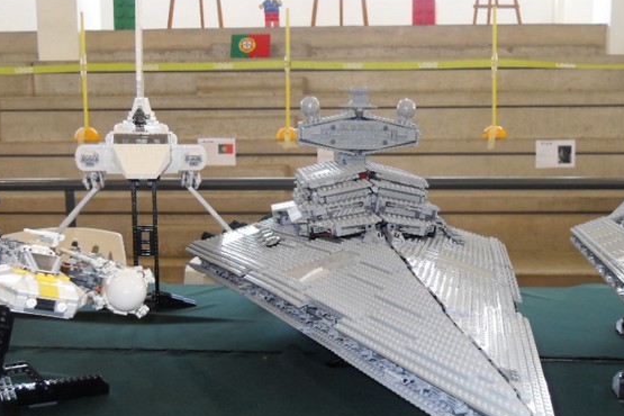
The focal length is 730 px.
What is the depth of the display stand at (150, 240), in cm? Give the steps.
Edge pixels: (132, 180), (173, 311)
True size ≈ 26.7 cm
Apparent size = sqrt((173 - 132)^2 + (311 - 180)^2) = 137 px
Distance = focal length * true size / apparent size = 730 * 26.7 / 137 = 142.3 cm
